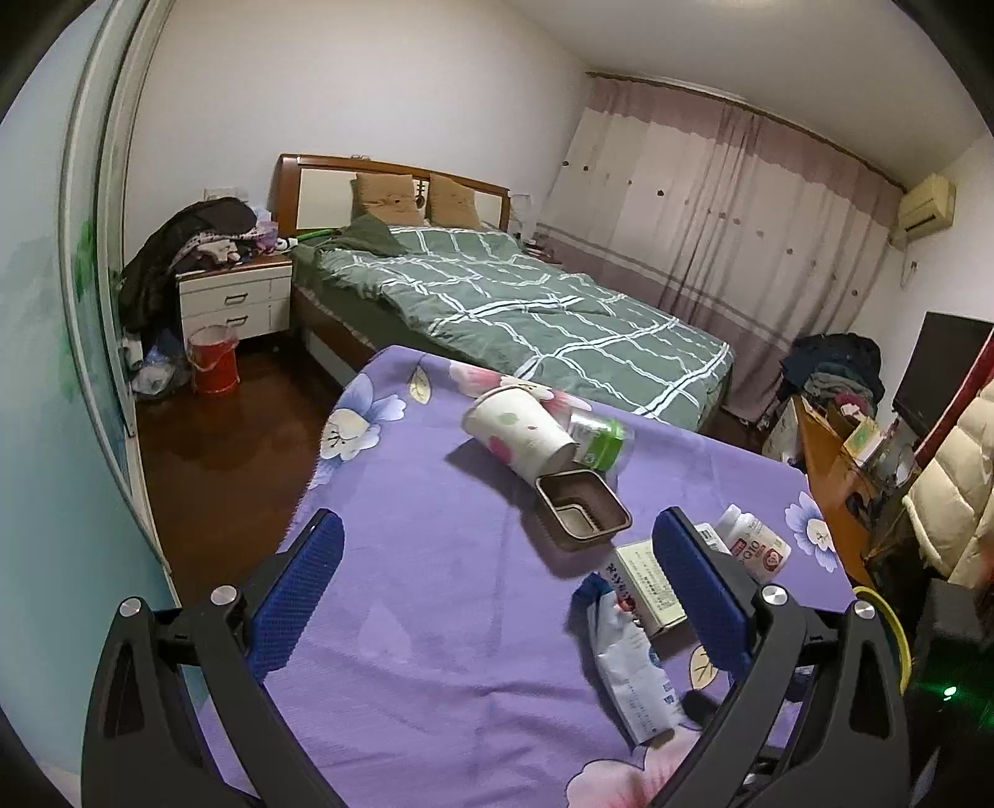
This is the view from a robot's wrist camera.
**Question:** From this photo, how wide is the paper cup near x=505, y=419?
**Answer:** ~61 mm

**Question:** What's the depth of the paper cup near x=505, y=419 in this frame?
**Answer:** ~329 mm

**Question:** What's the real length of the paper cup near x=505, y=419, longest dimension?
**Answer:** ~97 mm

